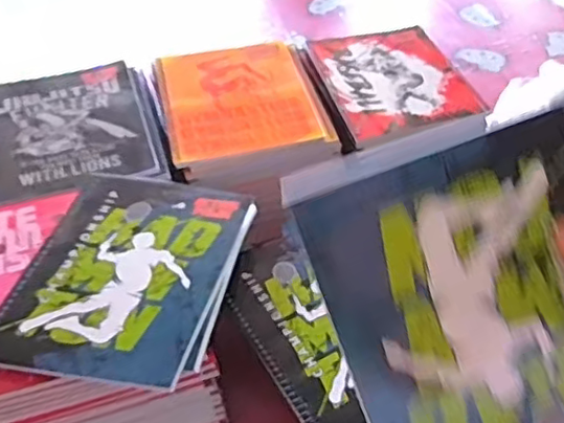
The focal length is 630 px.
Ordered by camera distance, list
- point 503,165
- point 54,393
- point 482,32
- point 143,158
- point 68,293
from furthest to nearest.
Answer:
point 482,32
point 143,158
point 68,293
point 54,393
point 503,165

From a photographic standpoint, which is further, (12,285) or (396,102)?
(396,102)

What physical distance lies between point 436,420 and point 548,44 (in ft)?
2.782

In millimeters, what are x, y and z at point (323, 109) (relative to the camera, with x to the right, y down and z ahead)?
(48, -106, 683)

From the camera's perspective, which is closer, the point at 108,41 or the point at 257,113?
the point at 257,113

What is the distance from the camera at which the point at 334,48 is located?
778 mm

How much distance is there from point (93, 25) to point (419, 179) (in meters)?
0.962

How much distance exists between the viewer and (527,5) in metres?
1.092

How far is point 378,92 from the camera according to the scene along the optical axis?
701mm

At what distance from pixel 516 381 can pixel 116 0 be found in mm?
1067

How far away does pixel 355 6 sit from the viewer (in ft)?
3.667

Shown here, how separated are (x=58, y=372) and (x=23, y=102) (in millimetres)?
355

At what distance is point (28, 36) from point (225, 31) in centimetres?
29.9

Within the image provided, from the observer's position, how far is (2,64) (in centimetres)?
107.3

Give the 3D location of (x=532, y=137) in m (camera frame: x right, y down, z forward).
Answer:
(0.122, -0.037, 0.294)

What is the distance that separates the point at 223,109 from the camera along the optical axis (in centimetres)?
69.9

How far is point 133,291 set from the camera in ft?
1.679

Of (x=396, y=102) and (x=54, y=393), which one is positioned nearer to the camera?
(x=54, y=393)

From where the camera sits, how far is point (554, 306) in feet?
0.979

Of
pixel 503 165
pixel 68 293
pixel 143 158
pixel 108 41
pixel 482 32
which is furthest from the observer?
pixel 108 41

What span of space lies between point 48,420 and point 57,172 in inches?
9.75

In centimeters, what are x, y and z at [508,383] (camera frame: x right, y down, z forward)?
(11.6, 8.9, 30.2)

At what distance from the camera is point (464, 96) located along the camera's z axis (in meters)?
0.682
